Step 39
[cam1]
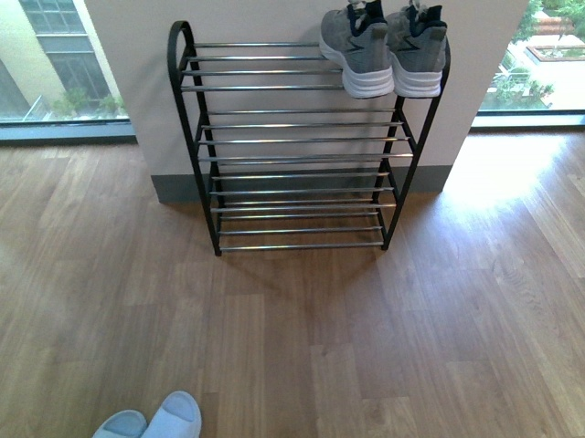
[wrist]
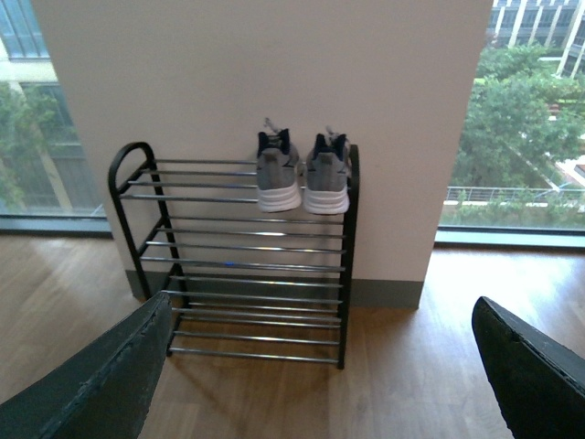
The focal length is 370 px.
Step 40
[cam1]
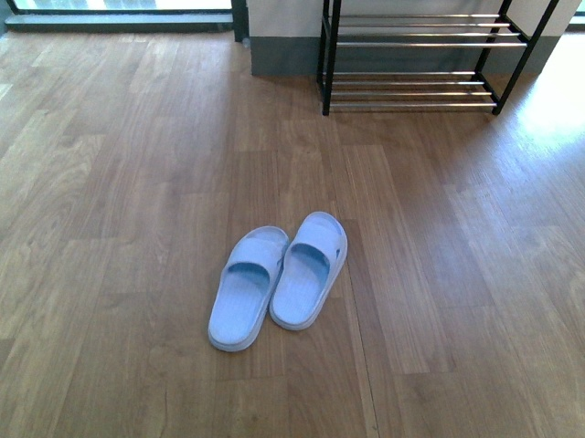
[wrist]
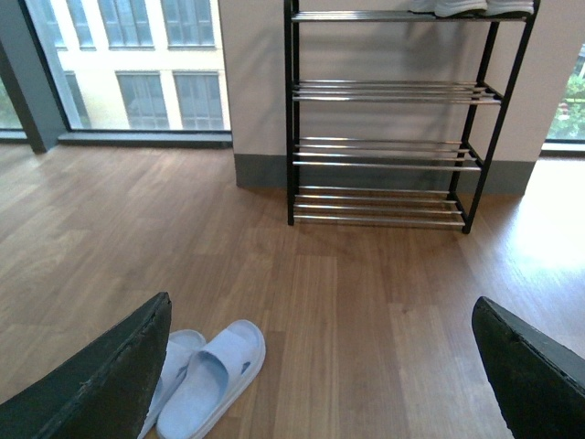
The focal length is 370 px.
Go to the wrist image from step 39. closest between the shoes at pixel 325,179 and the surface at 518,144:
The shoes at pixel 325,179
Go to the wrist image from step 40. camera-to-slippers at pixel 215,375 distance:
24.3 in
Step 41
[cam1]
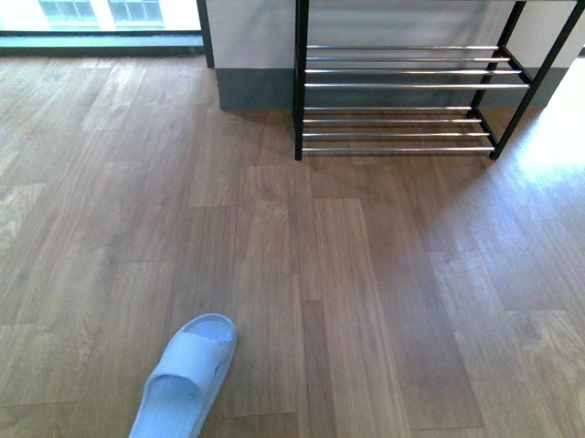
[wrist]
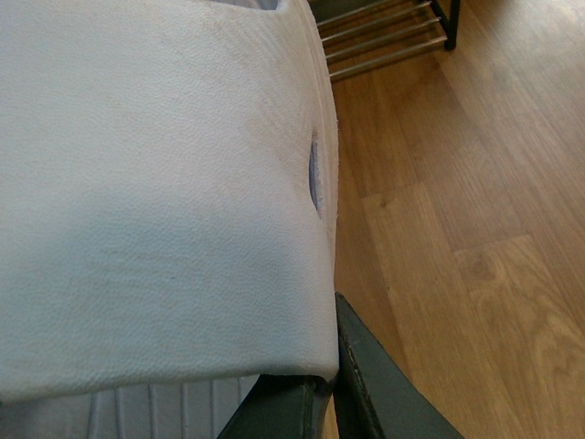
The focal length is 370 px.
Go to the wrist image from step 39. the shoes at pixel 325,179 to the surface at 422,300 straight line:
27.2 in
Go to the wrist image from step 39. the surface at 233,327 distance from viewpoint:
39.5 in
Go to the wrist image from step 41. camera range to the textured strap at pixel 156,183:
2.3 in
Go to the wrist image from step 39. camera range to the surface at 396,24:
23.8 in
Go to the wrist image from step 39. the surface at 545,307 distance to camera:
42.7 in
